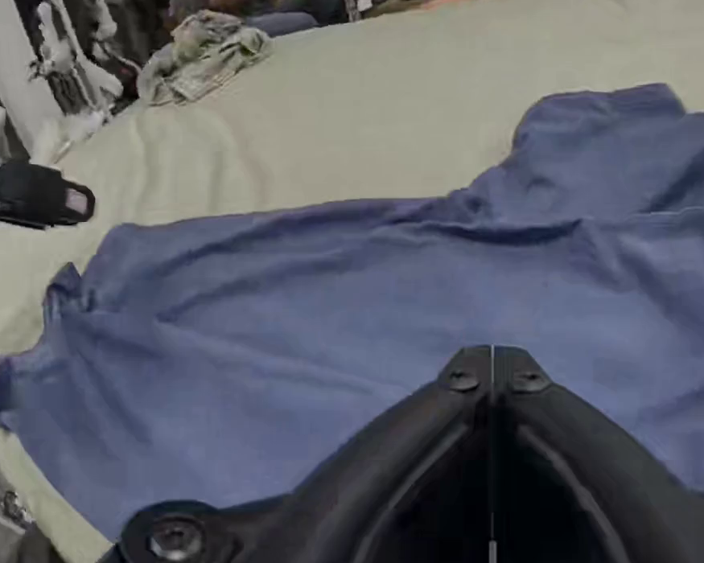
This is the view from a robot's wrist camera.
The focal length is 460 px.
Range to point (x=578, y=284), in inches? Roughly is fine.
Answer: 9 in
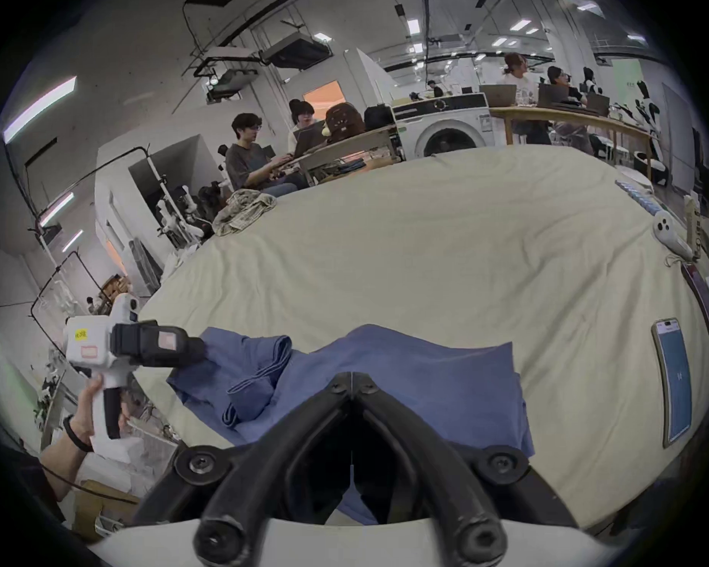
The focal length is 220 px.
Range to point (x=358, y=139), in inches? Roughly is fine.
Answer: 48 in
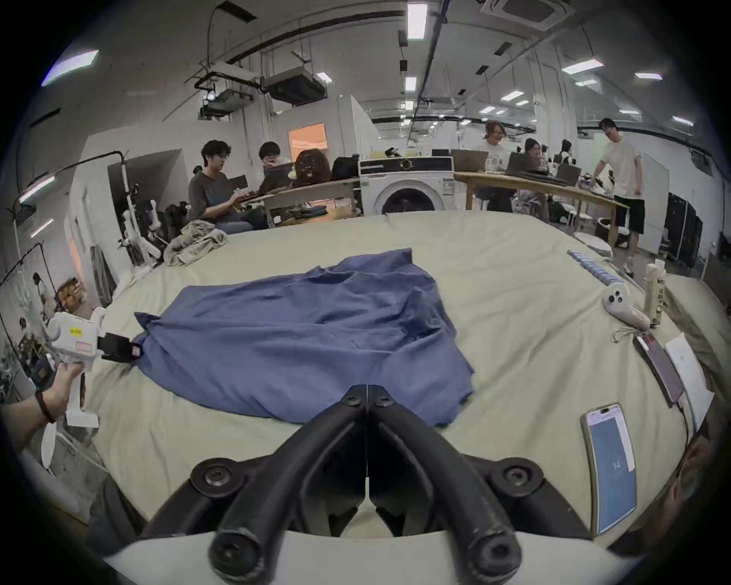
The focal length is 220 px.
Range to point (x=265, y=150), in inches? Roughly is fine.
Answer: 64 in
